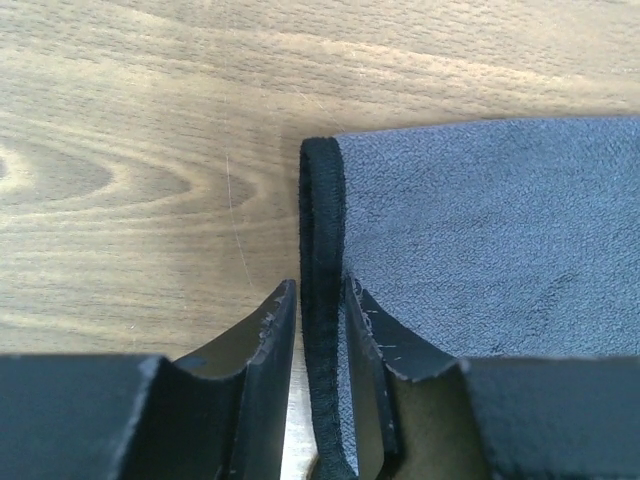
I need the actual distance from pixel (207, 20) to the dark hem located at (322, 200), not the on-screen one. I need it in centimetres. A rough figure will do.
7 cm

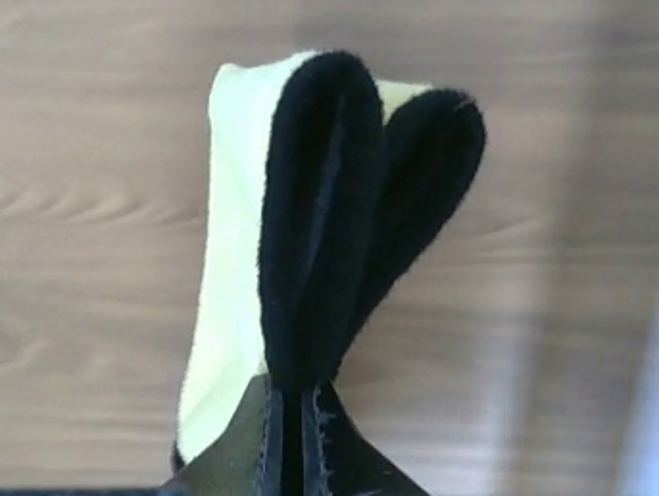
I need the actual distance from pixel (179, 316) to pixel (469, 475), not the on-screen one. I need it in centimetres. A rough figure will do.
15 cm

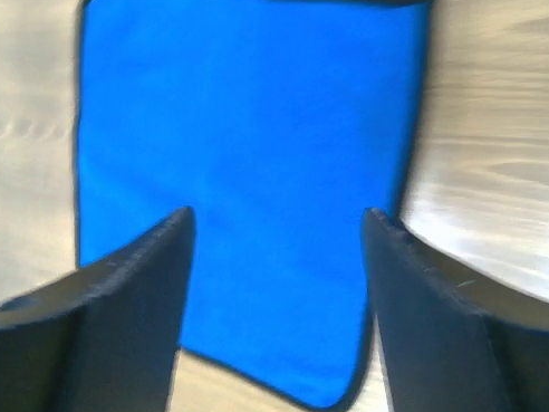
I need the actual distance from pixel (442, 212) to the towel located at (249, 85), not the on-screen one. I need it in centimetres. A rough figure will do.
16 cm

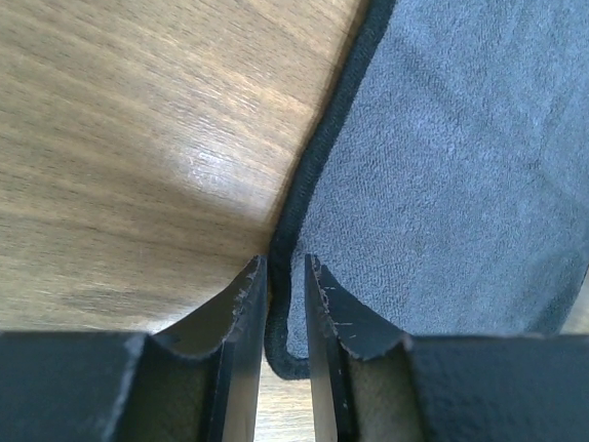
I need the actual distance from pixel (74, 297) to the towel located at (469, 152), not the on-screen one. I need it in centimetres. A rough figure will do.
18 cm

